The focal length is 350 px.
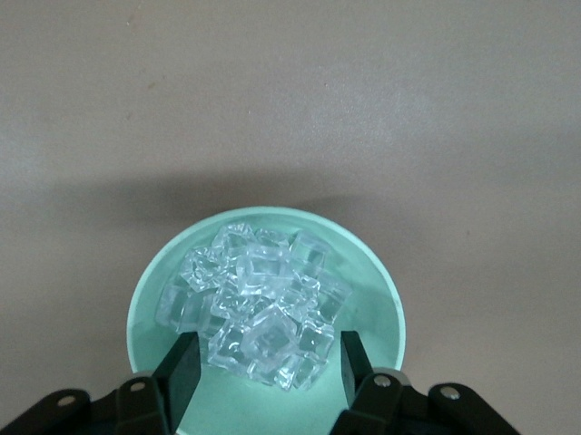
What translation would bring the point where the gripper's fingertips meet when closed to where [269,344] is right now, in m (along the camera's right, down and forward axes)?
(-0.003, 0.014, 0.040)

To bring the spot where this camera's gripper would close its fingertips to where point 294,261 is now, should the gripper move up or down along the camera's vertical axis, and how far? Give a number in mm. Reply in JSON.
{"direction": "up", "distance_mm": 37}

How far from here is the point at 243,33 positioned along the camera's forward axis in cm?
19.5

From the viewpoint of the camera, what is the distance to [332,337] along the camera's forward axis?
0.672 feet

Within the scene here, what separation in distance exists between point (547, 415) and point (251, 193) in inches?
10.00

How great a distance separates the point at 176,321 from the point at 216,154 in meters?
0.097

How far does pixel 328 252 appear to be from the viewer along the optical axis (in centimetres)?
18.5

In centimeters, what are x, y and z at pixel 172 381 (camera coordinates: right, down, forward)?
(-4.1, 5.6, 12.1)

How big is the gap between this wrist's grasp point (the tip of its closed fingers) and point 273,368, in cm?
5.3

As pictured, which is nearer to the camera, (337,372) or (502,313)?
(337,372)

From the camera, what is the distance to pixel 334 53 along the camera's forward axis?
198mm

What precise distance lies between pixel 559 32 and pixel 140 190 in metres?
0.259

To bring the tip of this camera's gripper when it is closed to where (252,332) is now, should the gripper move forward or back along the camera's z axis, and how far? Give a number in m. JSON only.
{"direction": "forward", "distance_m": 0.037}

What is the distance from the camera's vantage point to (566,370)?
236mm

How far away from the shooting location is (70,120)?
20.1 cm

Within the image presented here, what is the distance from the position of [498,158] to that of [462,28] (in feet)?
0.255

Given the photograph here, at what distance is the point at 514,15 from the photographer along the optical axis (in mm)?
196

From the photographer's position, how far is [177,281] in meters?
0.188

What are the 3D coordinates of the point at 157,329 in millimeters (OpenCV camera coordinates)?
(-72, 59, 187)

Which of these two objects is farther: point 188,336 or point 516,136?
point 516,136

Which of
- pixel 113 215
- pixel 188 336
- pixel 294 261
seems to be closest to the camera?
pixel 188 336

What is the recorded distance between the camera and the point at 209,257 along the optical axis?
0.612ft

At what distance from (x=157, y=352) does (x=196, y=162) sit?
0.108 meters

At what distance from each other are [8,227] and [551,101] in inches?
13.12

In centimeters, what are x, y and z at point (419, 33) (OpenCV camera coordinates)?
(7.2, -10.5, 19.7)

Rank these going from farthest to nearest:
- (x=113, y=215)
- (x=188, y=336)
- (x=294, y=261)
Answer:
(x=113, y=215)
(x=294, y=261)
(x=188, y=336)

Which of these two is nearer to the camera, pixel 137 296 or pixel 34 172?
pixel 137 296
